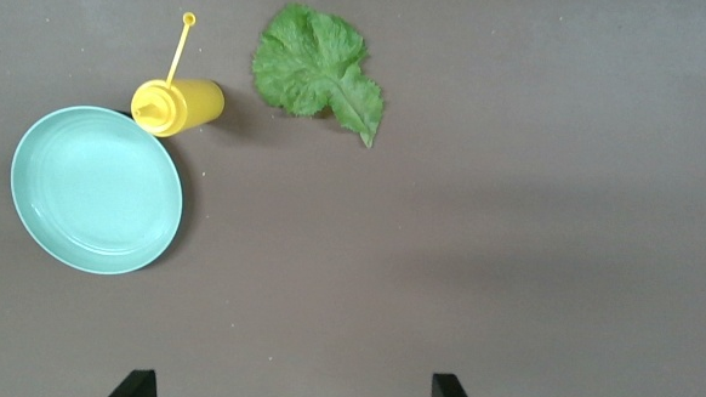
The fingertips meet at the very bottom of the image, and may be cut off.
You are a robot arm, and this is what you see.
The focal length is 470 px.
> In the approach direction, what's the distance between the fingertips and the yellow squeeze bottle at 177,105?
Approx. 24.9 centimetres.
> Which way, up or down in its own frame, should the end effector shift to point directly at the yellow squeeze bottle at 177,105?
Up.
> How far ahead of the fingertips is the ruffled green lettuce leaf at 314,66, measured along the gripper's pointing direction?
Approx. 37.0 centimetres.
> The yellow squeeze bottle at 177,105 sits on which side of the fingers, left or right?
Left.
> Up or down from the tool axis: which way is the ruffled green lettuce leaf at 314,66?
Up.
